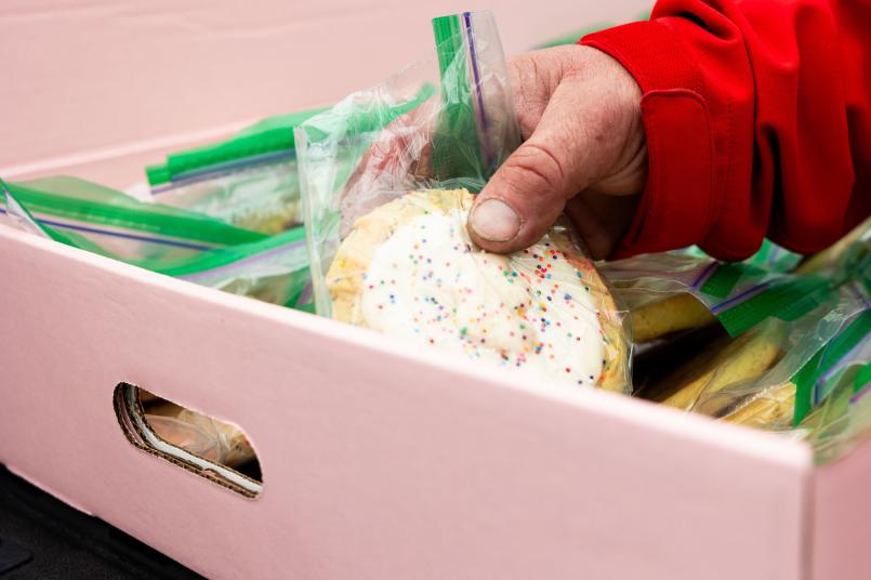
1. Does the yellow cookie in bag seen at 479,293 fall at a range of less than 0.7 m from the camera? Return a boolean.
True
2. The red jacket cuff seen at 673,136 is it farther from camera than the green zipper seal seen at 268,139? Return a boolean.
False
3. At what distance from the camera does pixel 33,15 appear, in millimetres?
~529 mm.
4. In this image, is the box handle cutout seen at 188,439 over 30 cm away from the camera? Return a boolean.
True
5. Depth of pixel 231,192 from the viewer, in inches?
~21.9 in.
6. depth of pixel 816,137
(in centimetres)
~46.2 cm.
